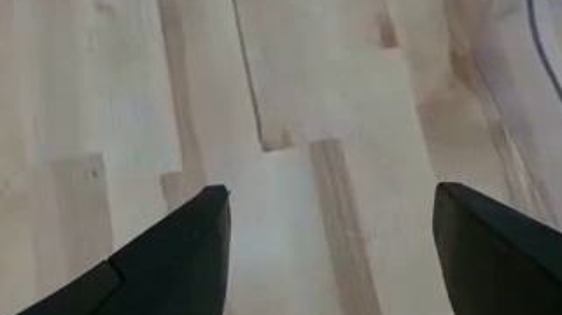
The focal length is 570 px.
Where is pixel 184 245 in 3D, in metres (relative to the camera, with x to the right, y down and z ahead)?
(-0.013, 0.012, 0.080)

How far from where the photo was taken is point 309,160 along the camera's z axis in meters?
0.31

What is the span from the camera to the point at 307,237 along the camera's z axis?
30.2cm

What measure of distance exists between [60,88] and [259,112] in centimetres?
11.6

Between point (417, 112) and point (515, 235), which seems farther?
point (417, 112)

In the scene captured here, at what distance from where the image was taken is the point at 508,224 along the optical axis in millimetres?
89

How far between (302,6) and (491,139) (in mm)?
129

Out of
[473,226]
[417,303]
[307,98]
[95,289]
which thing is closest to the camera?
[95,289]

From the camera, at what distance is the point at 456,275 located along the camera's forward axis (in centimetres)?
10.8

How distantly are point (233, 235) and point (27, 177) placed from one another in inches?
4.74

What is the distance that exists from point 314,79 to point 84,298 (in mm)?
261

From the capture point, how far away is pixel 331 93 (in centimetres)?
31.5

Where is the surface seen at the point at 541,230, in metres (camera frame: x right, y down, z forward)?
(0.040, 0.011, 0.088)

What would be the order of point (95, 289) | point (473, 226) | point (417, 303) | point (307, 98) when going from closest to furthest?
point (95, 289) < point (473, 226) < point (417, 303) < point (307, 98)

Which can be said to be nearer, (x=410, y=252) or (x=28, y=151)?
(x=410, y=252)

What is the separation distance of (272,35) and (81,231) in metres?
0.15

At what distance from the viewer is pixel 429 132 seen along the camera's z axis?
0.31m

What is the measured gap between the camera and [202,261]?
0.08 m

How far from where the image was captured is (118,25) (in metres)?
0.33

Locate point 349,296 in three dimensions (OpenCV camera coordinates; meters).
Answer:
(0.035, 0.070, 0.295)

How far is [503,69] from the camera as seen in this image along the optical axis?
311 millimetres

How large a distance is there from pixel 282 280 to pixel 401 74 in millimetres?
129

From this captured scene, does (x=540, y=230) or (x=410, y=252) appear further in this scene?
(x=410, y=252)
